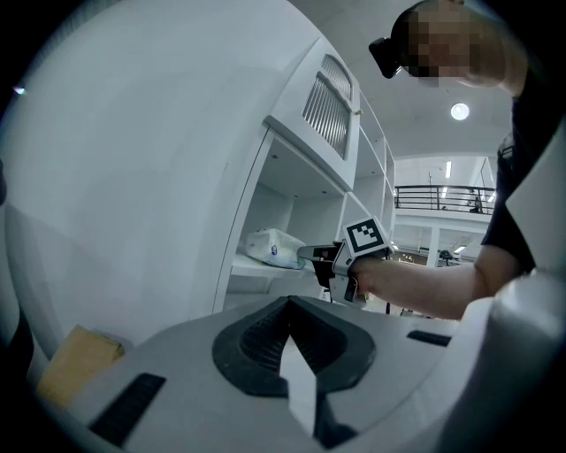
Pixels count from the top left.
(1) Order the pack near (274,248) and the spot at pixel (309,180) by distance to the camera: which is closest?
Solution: pack near (274,248)
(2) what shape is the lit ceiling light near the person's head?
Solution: It looks round.
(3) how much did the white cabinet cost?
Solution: Can't tell from a photo.
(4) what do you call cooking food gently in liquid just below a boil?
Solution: Simmering.
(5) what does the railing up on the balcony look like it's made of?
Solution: It looks like dark metal.
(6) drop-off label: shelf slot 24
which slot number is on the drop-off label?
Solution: The label says slot 24.
